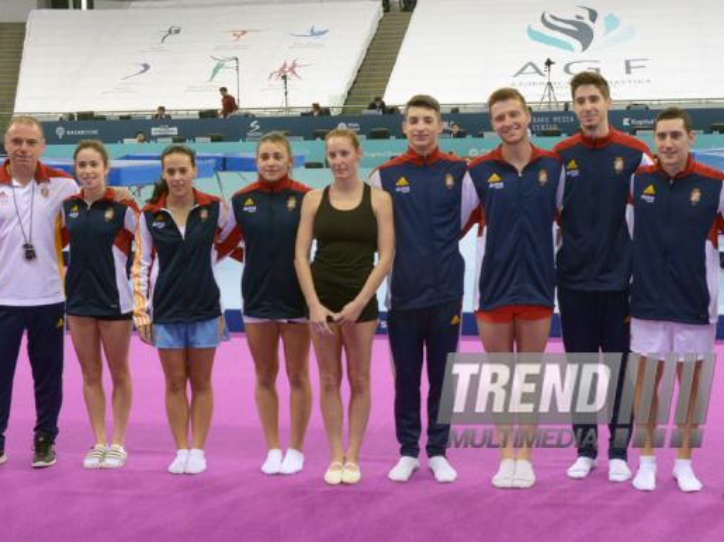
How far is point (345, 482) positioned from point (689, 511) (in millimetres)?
1400

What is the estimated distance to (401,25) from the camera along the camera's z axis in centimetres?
2399

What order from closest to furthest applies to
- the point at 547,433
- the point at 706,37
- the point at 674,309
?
the point at 674,309 < the point at 547,433 < the point at 706,37

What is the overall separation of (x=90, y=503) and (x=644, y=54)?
792 inches

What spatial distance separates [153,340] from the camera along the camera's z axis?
3459 mm

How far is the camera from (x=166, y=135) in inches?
626

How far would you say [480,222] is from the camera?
3420 mm

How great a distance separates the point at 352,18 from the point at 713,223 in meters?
22.1

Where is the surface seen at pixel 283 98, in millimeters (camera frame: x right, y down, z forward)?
(-2144, -4703, 20628)

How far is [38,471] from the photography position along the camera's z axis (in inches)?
139

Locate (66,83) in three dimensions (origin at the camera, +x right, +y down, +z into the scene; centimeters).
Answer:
(-872, -555, 2255)

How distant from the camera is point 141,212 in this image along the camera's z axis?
348cm

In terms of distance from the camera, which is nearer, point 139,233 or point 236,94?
point 139,233

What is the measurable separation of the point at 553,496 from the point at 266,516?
117 cm

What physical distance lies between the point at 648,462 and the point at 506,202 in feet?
4.16

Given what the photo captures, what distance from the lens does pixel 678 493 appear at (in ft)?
10.1

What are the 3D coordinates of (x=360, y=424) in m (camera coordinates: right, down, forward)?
(-0.01, 0.69, 3.38)

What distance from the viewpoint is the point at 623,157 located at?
10.6ft

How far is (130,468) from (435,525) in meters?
1.51

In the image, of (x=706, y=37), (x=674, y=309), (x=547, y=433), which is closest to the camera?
(x=674, y=309)

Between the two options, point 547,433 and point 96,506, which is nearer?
point 96,506

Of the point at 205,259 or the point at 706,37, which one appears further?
the point at 706,37

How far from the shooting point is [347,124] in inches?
601
